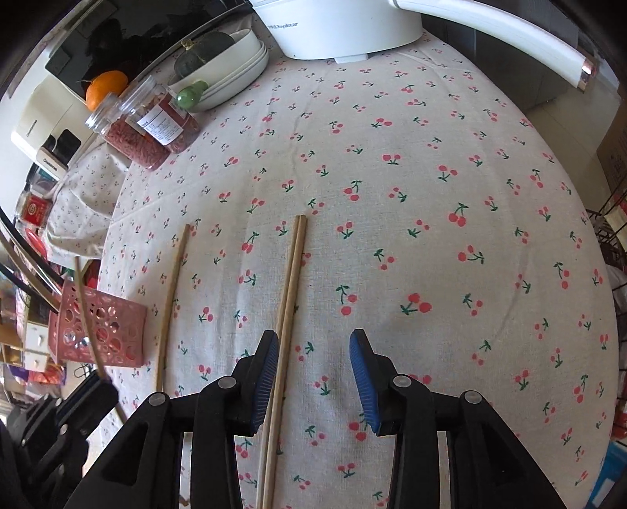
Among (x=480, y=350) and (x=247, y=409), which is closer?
(x=247, y=409)

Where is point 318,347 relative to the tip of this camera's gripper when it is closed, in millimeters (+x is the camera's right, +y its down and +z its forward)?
(1, 6, 10)

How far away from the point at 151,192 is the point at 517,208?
39.5cm

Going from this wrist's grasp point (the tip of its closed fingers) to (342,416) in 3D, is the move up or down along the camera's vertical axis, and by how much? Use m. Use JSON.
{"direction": "down", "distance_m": 0.045}

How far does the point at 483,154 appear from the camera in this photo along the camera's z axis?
135mm

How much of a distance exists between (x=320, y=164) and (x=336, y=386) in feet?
0.528

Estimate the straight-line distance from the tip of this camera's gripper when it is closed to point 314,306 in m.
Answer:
0.026

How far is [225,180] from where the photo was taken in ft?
0.693

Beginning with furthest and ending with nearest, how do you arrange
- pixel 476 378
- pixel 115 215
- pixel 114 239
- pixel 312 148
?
1. pixel 115 215
2. pixel 114 239
3. pixel 312 148
4. pixel 476 378

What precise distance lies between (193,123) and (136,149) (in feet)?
0.299

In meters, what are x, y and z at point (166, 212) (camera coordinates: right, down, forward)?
(-0.170, -0.073, 0.233)

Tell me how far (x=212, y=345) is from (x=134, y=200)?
283 millimetres

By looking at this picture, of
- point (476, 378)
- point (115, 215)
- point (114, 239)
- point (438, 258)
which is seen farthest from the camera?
point (115, 215)

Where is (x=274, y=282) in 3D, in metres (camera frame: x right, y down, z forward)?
(-0.027, 0.004, 0.162)

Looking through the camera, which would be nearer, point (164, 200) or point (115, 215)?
point (164, 200)

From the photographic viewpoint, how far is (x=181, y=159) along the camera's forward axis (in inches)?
10.12

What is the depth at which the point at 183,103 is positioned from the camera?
20.3cm

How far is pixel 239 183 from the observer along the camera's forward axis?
20.3cm

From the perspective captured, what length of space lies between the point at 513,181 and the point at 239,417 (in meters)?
0.211

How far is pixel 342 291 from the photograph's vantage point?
0.145 m

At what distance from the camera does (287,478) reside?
0.388 ft

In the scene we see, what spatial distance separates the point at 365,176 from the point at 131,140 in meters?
0.312

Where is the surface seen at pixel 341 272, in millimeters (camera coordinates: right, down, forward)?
(16, -2, 149)

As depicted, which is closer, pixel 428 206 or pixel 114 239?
pixel 428 206

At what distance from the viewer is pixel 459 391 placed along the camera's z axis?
10.5 centimetres

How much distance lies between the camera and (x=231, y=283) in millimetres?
174

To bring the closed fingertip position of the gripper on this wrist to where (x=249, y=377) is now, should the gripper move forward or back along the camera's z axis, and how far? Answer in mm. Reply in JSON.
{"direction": "back", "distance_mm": 47}
